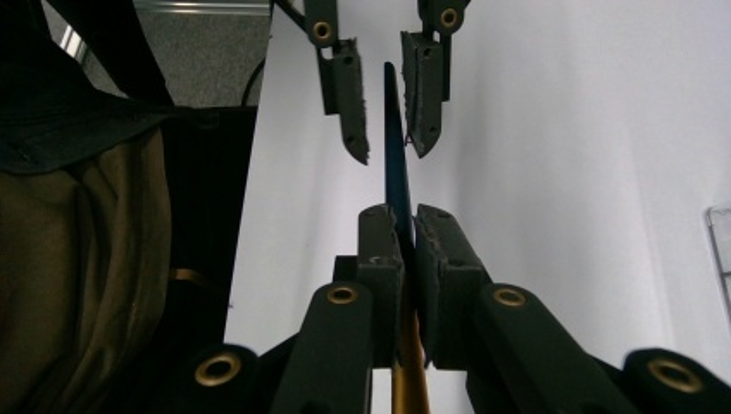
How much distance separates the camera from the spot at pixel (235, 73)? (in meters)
around 0.984 meters
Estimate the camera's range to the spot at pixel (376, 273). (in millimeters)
around 76 millimeters
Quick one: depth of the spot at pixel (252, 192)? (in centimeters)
around 24.6 centimeters
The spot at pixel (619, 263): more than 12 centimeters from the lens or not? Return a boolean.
true
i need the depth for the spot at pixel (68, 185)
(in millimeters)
around 282 millimeters
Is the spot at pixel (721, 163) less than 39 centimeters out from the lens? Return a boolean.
true
